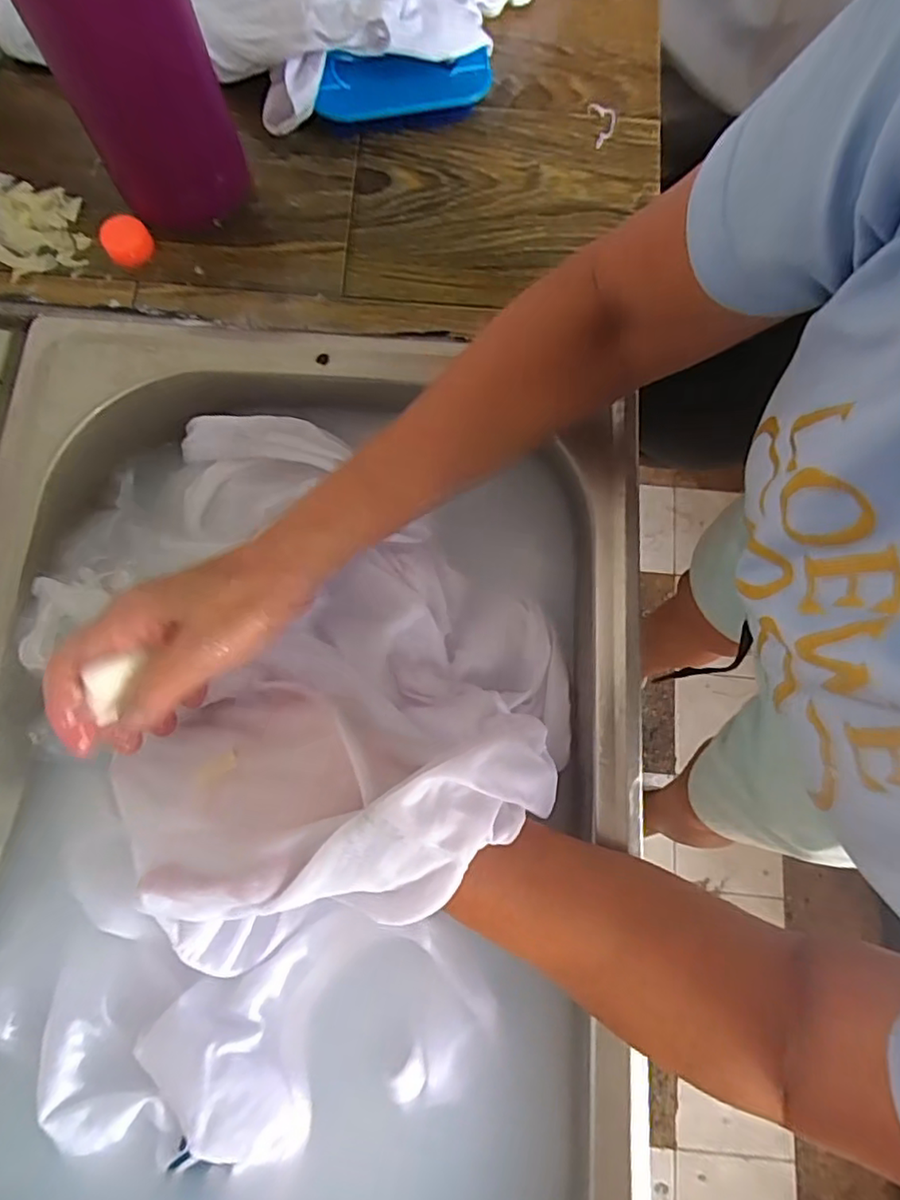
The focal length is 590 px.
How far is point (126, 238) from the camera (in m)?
0.395
